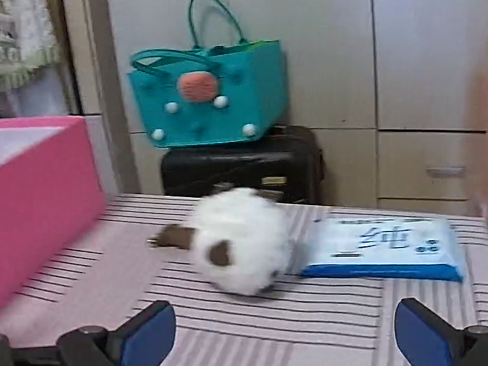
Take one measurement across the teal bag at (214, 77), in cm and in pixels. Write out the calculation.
True span ≈ 33.4 cm
Endpoints: (153, 143), (249, 41)
Span in pixels = √((249 - 153)² + (143 - 41)²) = 140 px
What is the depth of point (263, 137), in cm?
104.6
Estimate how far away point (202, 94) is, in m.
0.954
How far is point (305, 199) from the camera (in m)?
1.018
